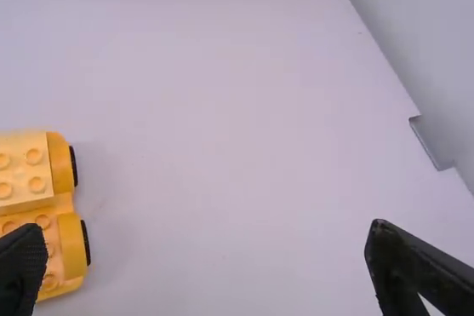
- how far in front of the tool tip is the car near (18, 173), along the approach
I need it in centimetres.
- approximately 7.5 cm
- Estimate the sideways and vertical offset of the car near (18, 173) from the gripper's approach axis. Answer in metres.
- left by 0.099 m; down by 0.031 m
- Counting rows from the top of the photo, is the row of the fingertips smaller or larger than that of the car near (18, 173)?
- larger
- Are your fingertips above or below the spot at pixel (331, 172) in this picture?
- below
